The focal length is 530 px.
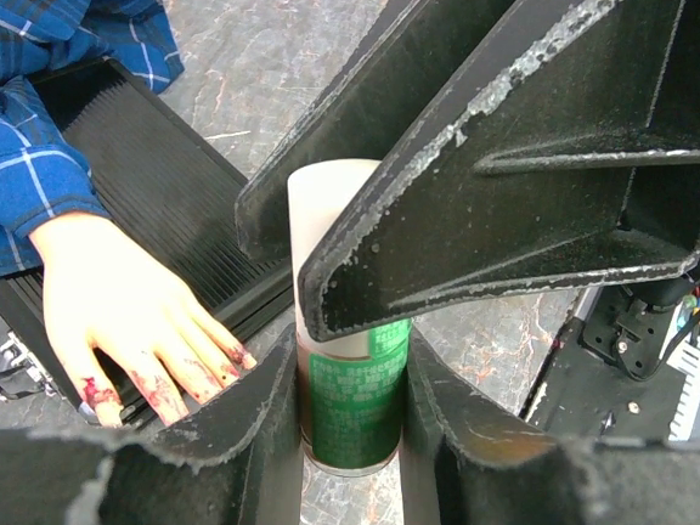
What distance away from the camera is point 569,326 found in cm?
48.1

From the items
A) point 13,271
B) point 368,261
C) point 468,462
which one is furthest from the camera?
point 13,271

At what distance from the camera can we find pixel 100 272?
32.7 cm

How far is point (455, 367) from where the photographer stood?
44.8cm

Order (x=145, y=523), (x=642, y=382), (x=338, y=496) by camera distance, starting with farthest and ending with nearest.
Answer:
(x=642, y=382) → (x=338, y=496) → (x=145, y=523)

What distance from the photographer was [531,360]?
1.510ft

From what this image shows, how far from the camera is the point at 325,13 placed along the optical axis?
0.675m

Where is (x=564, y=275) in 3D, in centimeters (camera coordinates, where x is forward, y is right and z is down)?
(9.7, 4.0, 0.2)

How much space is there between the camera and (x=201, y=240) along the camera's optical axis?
15.93 inches

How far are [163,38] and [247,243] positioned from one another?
21.64 inches

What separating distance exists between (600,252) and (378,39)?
0.197 ft

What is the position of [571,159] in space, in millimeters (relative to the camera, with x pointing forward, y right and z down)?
(88, 38, -17)

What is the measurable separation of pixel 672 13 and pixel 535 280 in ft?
0.171

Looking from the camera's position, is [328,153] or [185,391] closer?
[328,153]

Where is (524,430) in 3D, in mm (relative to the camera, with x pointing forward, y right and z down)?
(78, 26, 25)

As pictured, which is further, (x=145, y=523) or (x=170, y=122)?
(x=170, y=122)

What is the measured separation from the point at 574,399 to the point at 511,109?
1.386 feet

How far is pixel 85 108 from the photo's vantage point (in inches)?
18.06

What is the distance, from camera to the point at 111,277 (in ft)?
1.074

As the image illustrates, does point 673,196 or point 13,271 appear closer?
point 673,196

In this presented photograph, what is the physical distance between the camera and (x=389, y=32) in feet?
0.329

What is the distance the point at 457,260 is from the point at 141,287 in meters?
0.283
